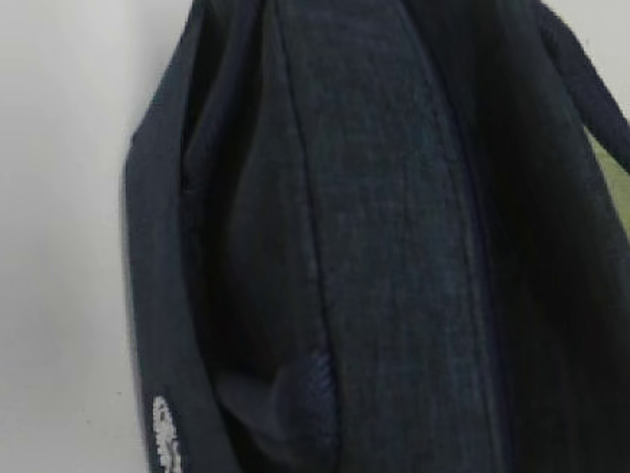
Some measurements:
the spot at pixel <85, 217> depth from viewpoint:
371 millimetres
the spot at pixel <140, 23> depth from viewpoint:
398 millimetres
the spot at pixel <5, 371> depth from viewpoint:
351 millimetres
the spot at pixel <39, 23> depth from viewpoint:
393 millimetres
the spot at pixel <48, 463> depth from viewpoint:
345 millimetres
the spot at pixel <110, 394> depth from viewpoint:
354 millimetres
